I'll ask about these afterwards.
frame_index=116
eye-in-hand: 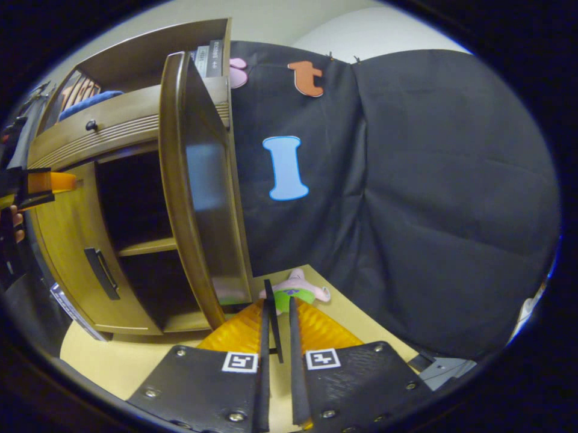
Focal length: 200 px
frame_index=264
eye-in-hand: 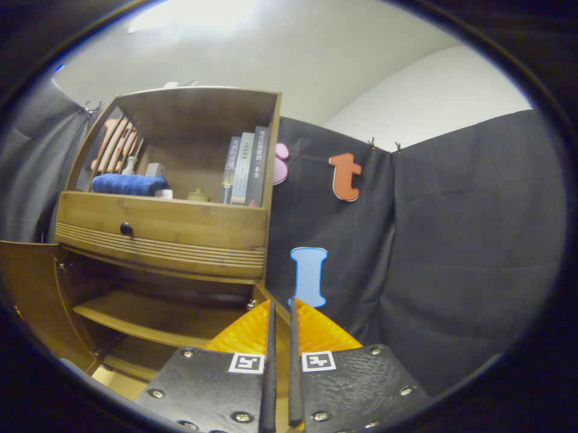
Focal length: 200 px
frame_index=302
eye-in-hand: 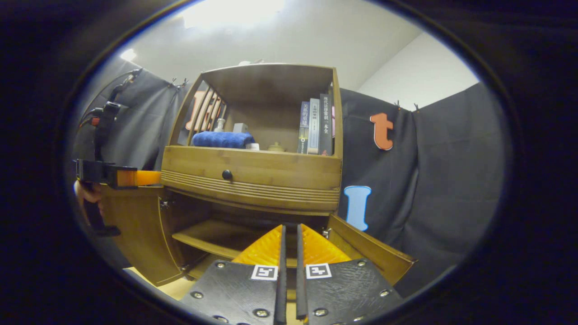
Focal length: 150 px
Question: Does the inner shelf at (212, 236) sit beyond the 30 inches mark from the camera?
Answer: no

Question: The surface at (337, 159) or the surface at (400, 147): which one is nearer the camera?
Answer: surface at (337, 159)

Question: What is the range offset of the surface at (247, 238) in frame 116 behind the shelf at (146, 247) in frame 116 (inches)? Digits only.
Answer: 18.9

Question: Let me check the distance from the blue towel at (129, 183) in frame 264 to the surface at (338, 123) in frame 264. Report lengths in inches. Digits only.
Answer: 96.1

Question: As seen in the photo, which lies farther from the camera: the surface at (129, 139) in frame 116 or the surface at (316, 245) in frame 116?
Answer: surface at (316, 245) in frame 116

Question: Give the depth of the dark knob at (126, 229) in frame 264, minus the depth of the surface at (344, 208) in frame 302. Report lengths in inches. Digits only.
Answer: -18.4

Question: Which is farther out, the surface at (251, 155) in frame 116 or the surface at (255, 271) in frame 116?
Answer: surface at (255, 271) in frame 116

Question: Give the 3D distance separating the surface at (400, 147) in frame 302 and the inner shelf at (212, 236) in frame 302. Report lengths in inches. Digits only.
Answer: 47.9

